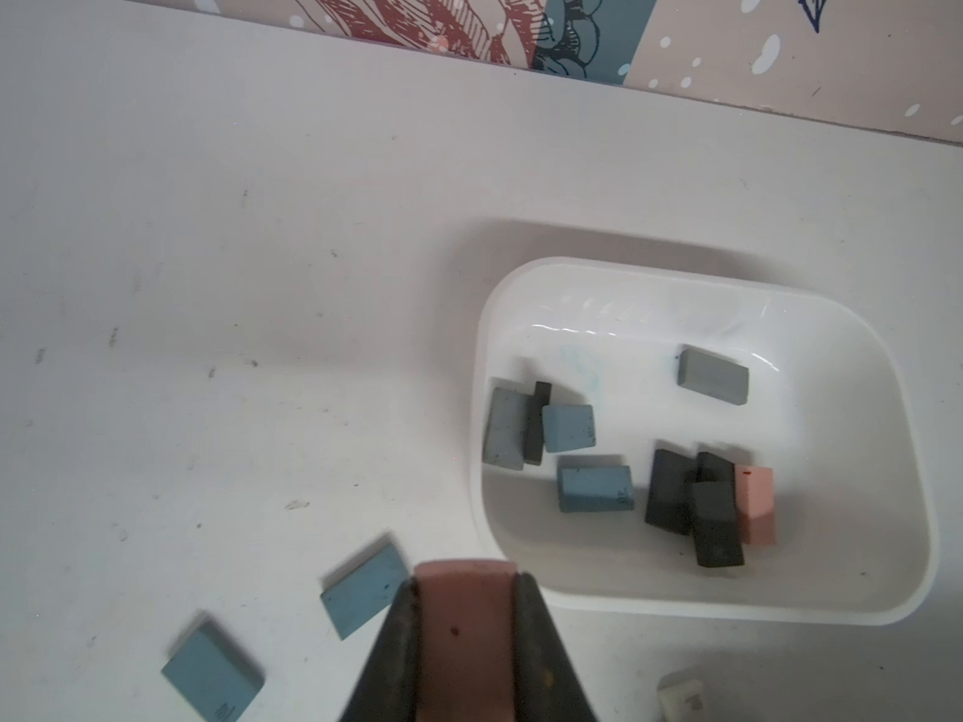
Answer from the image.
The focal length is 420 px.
### how long is the blue eraser located at (212,675)
No need to be exact.
4 cm.

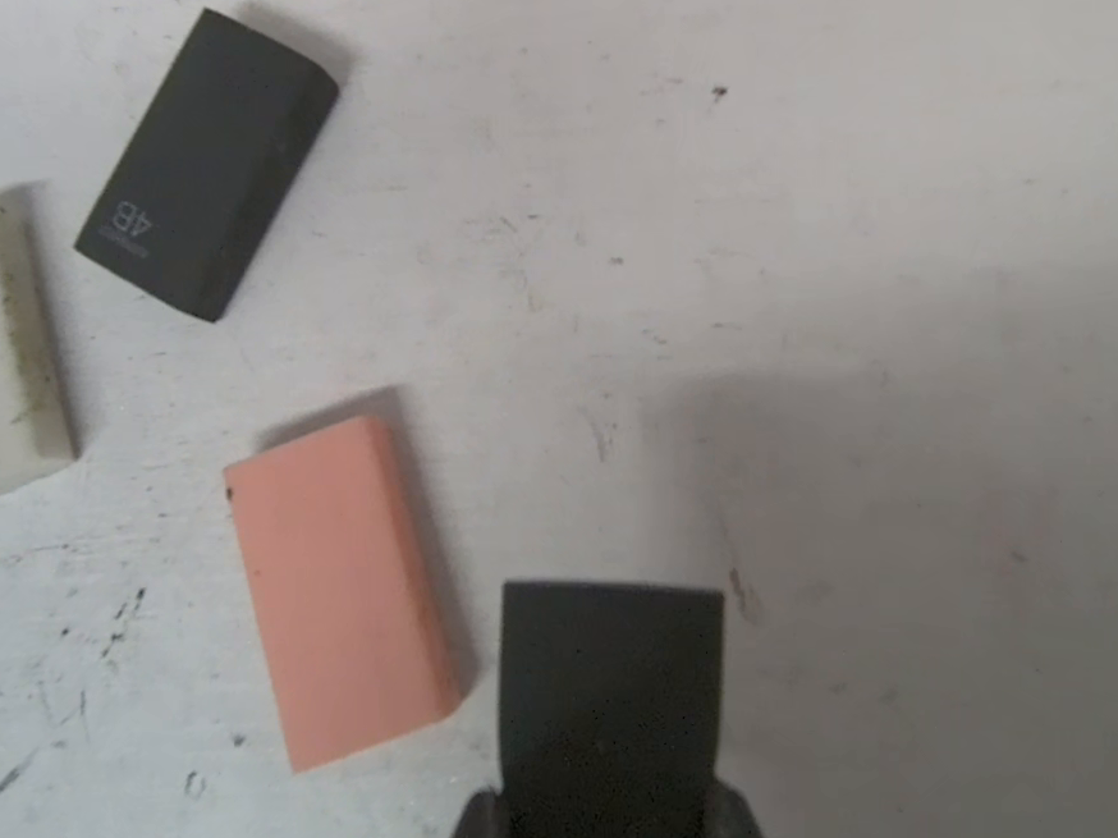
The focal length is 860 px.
### how long is the black eraser located at (238,109)
No need to be exact.
4 cm.

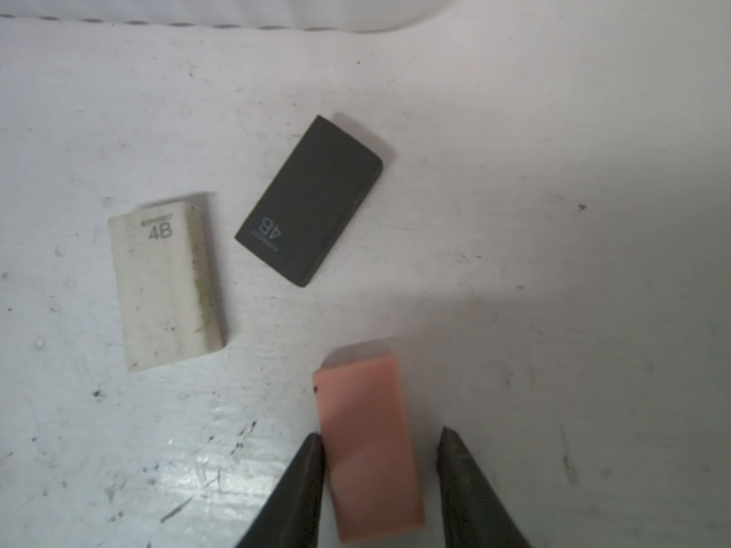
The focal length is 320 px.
### how long is the white eraser located at (171,328)
No need to be exact.
4 cm.

